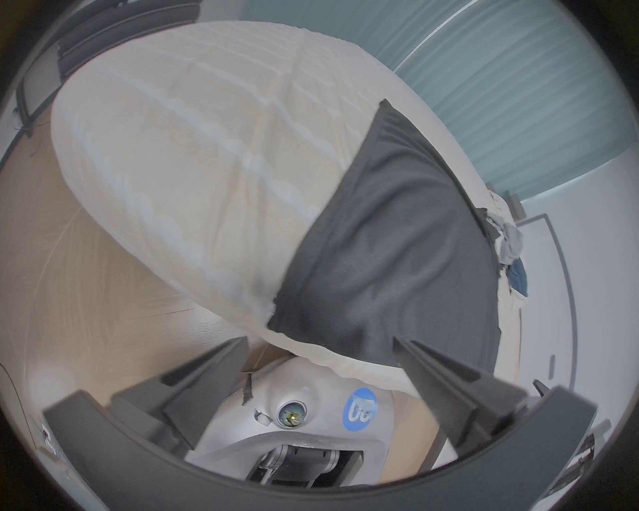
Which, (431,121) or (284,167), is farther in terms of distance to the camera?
(431,121)

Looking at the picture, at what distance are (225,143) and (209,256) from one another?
8.7 centimetres

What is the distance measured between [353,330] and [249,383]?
26.5 cm

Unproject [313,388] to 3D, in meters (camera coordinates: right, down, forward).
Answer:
(-0.009, 0.224, 0.247)

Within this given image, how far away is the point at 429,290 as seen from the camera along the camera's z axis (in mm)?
169

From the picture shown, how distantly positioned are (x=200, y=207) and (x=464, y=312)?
34.3cm

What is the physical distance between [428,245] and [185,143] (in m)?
0.263

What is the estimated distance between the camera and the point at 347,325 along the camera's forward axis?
12.2 centimetres

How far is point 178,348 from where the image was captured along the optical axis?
357 millimetres

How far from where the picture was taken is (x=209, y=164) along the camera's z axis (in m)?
0.100

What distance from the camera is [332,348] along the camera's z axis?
4.75 inches

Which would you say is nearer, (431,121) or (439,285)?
(439,285)

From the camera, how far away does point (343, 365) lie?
153 mm

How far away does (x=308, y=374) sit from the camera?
0.261 m

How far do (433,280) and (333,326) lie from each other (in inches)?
5.42

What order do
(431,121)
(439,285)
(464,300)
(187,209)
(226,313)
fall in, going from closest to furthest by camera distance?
1. (187,209)
2. (226,313)
3. (439,285)
4. (464,300)
5. (431,121)

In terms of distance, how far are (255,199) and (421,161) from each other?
294 mm

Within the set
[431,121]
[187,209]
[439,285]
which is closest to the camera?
[187,209]

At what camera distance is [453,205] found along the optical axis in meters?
0.286

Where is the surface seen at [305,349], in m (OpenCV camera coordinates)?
(-0.012, 0.083, 0.141)

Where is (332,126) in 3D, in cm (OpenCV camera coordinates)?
(1.7, -15.2, 17.4)

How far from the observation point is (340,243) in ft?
0.426

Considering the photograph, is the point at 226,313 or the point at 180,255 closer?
the point at 180,255
